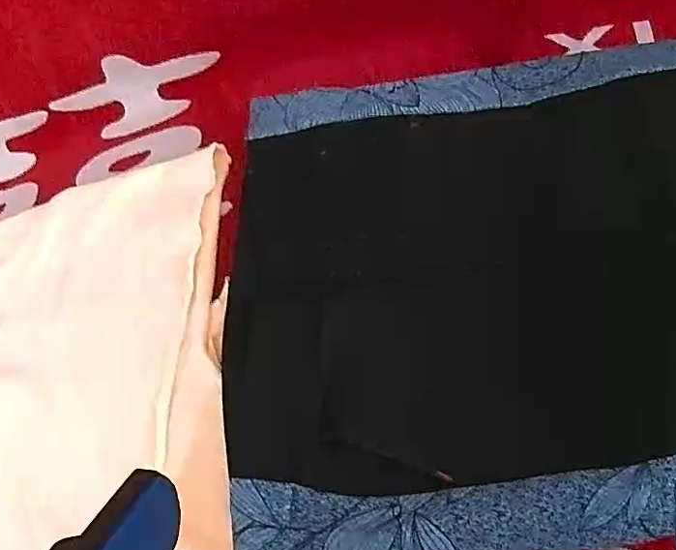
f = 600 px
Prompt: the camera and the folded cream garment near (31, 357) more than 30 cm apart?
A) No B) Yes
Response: B

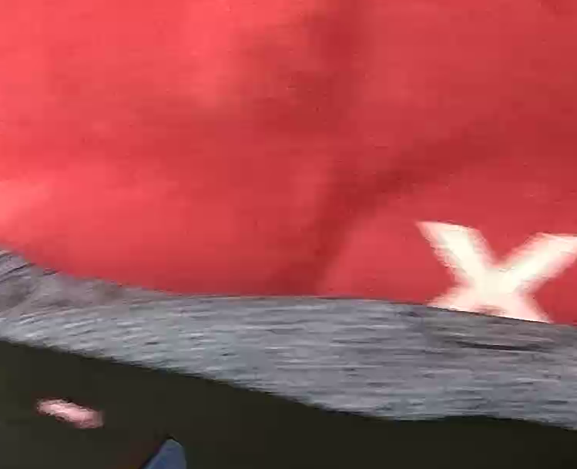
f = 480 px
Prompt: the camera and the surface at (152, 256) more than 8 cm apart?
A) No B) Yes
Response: B

